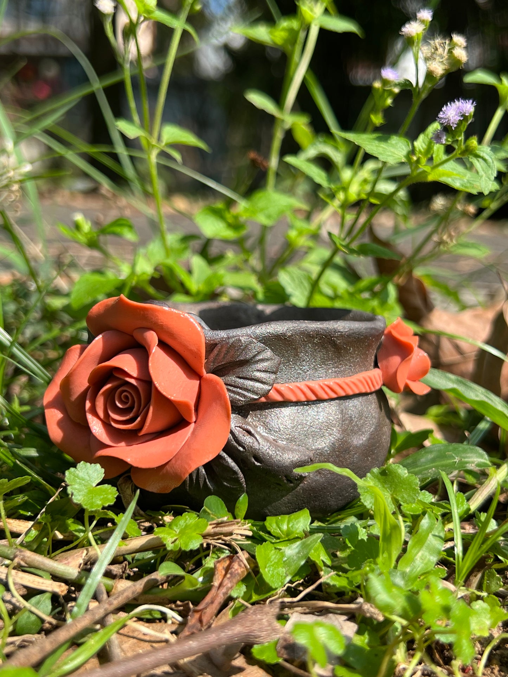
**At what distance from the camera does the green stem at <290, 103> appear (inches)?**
Depth: 19.4 in.

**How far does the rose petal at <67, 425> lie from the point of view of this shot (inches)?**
I'd say 12.2 in.

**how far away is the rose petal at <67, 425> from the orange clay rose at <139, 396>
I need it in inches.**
Looks like 1.2 in.

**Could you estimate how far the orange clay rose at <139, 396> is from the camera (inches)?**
The depth is 11.7 in.

